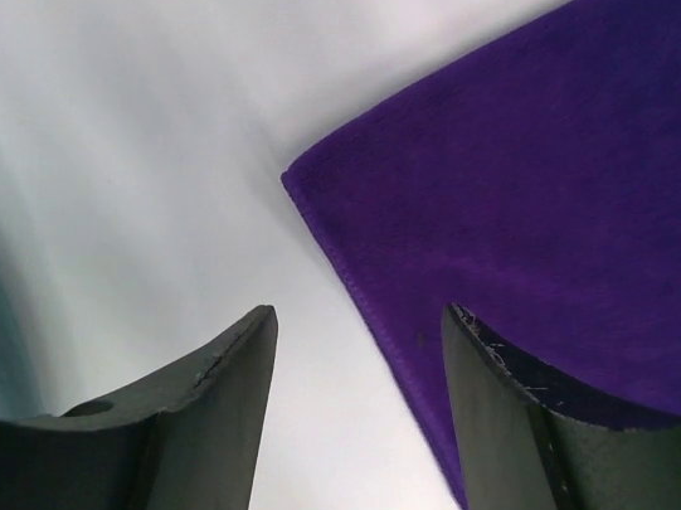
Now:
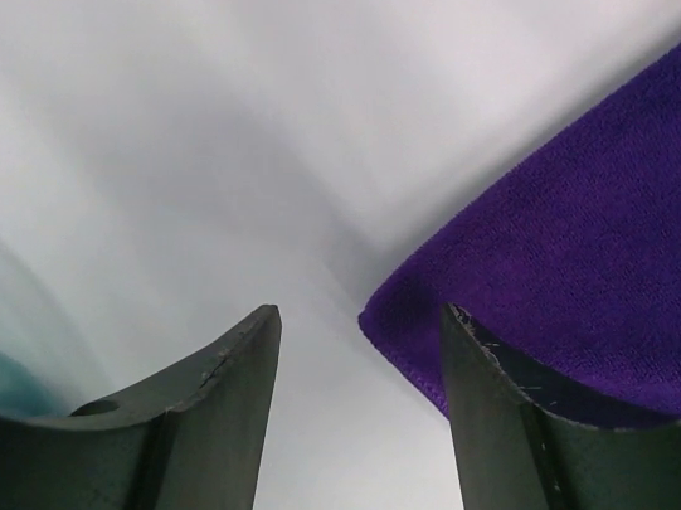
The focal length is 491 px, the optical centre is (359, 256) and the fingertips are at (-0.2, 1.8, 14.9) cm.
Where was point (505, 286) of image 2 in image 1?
[410, 171]
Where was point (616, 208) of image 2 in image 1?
[507, 122]
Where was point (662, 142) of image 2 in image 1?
[551, 75]
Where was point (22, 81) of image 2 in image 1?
out of view
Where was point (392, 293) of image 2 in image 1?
[312, 163]
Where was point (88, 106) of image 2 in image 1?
out of view
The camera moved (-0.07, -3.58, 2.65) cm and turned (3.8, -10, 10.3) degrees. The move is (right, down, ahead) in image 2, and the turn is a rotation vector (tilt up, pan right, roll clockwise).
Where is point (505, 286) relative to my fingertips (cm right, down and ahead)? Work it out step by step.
Match in image 1: (410, 171)
Lens distortion: small
Corrected for the turn = (410, 171) rotated by (-3.8, 10, -10.3) degrees = (484, 186)
Shift in y = 186 − 286 = -100 px
Pixels from centre = 186 − 256 = -70 px
Depth = (focal length × move down − pixels from centre × move ahead) ÷ shift = (491 × (-3.58) − (-70) × 2.65) ÷ (-100) = (-1757.78 − (-185.5)) ÷ (-100) = -1572.28 ÷ (-100) = 15.7 cm
Right of the camera = (x − centre x) × depth ÷ focal length = (505 − 359) × 15.7 ÷ 491 = 4.7 cm
Down from the camera = (y − centre y) × depth ÷ focal length = (286 − 256) × 15.7 ÷ 491 = 1.0 cm
Offset = (right, down, depth) − fingertips = (4.7, 1.0, 15.7) − (-0.2, 1.8, 14.9) = (4.9, -0.8, 0.8) cm
Between the fingers? maybe
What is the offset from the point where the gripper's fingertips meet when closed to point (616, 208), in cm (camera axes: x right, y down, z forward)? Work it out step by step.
Match in image 1: (507, 122)
Lens distortion: small
Corrected for the turn = (507, 122) rotated by (-3.8, 10, -10.3) degrees = (577, 115)
Shift in y = 115 − 208 = -93 px
Pixels from centre = 115 − 256 = -141 px
Depth = (focal length × move down − pixels from centre × move ahead) ÷ shift = (491 × (-3.58) − (-141) × 2.65) ÷ (-93) = (-1757.78 − (-373.65)) ÷ (-93) = -1384.13 ÷ (-93) = 14.9 cm
Right of the camera = (x − centre x) × depth ÷ focal length = (616 − 359) × 14.9 ÷ 491 = 7.8 cm
Down from the camera = (y − centre y) × depth ÷ focal length = (208 − 256) × 14.9 ÷ 491 = -1.5 cm
Offset = (right, down, depth) − fingertips = (7.8, -1.5, 14.9) − (-0.2, 1.8, 14.9) = (8.0, -3.3, 0.0) cm
Between the fingers? no
